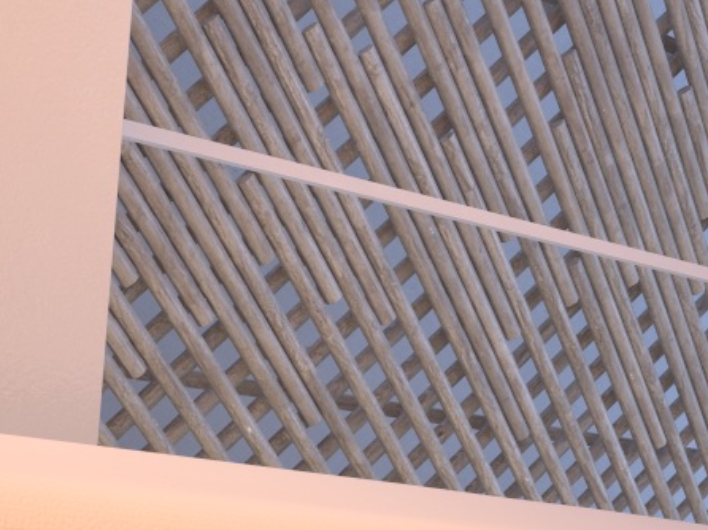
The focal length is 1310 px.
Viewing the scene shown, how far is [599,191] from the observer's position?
3.00 meters

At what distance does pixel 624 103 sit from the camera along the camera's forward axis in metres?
3.02

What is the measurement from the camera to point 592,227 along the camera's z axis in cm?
300

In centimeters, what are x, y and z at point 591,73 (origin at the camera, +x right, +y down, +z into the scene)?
(46, -33, 297)

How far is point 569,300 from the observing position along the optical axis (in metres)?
2.98

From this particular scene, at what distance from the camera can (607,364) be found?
3.06m

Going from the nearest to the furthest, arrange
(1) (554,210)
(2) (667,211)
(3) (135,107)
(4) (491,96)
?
(3) (135,107) < (4) (491,96) < (2) (667,211) < (1) (554,210)

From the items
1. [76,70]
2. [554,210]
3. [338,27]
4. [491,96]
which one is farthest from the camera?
[554,210]

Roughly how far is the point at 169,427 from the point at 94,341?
1.88 m

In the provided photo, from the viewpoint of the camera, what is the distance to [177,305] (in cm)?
248

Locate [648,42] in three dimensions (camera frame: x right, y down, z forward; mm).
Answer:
(583, -396, 3051)

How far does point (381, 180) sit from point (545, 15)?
17.9 inches

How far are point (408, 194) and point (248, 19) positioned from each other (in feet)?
5.64

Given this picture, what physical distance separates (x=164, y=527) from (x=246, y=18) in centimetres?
228

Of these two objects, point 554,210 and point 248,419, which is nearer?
point 248,419

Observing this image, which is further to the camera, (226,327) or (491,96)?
(491,96)

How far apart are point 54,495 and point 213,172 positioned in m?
2.21

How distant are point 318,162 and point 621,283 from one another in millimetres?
780

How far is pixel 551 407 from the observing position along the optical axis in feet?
10.1

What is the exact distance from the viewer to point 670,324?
315cm

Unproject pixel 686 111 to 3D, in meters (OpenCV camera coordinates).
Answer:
(0.69, -0.28, 3.13)

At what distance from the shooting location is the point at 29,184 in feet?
2.27

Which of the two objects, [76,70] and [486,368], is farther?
[486,368]
